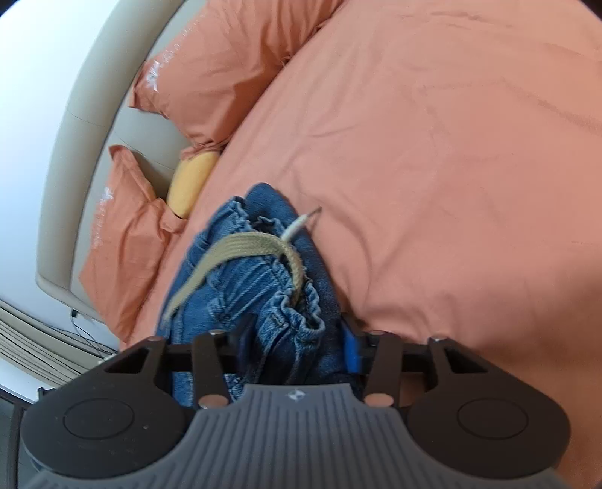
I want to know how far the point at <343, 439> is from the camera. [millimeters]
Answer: 44 millimeters.
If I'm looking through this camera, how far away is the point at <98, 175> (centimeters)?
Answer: 81.2 centimeters.
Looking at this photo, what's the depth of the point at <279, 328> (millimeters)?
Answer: 114 millimeters.
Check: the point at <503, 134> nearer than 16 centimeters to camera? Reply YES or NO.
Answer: YES.
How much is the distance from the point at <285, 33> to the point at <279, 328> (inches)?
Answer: 24.4 inches.
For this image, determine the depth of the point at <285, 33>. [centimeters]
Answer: 47.4 centimeters.
